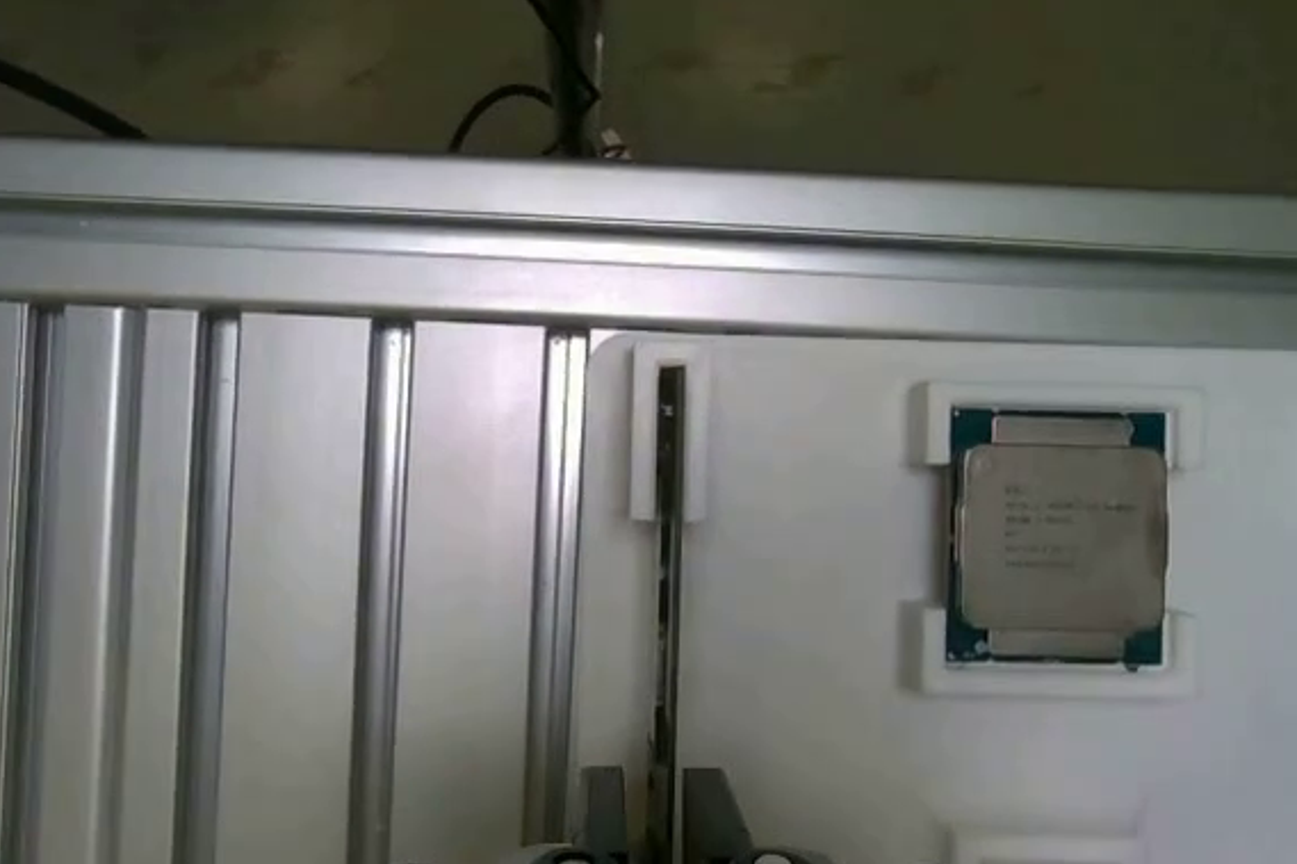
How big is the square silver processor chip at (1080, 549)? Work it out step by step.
True span: about 4.1 cm
Opposite edges: (958, 549), (1165, 549)
Apparent span = 1165 - 958 = 207 px
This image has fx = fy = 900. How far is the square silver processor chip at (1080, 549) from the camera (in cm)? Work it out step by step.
Distance from the camera = focal length * true span / apparent span = 900 * 4.1 / 207 = 17.8 cm
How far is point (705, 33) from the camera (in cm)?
106.5
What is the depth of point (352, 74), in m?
1.065
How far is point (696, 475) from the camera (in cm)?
18.5
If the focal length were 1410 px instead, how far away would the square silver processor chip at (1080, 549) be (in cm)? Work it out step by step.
Distance from the camera = focal length * true span / apparent span = 1410 * 4.1 / 207 = 27.9 cm
